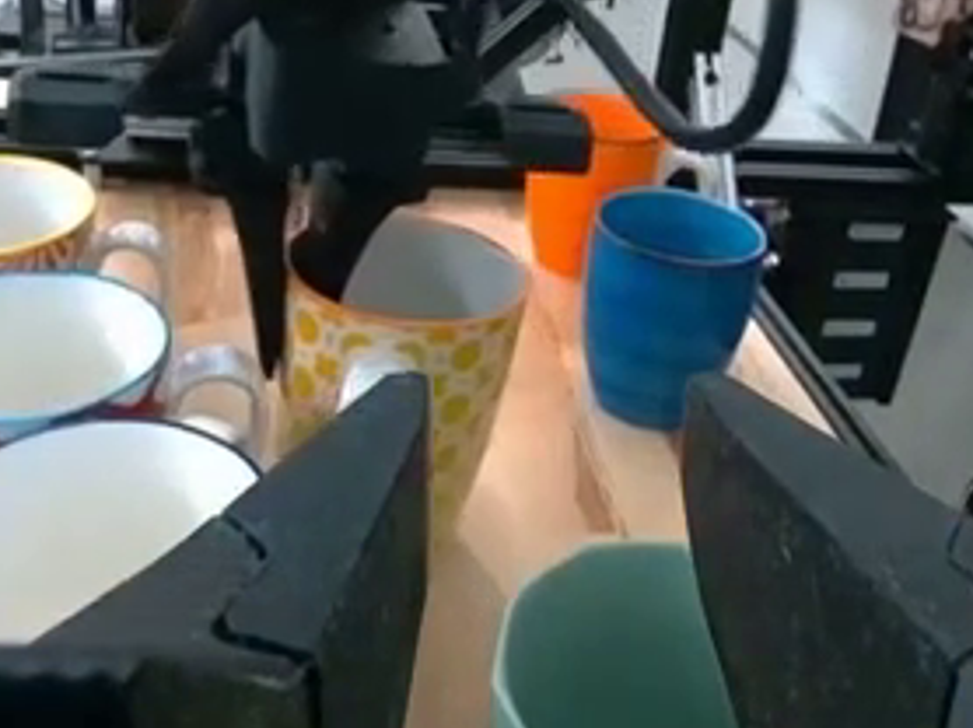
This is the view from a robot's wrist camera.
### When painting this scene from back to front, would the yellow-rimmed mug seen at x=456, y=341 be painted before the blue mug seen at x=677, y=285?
No

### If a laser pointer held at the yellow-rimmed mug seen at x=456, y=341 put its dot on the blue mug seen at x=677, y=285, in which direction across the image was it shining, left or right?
Right

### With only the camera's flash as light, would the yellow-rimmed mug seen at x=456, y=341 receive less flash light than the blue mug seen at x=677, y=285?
No

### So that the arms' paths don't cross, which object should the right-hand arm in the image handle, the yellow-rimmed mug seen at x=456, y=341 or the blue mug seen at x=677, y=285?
The blue mug

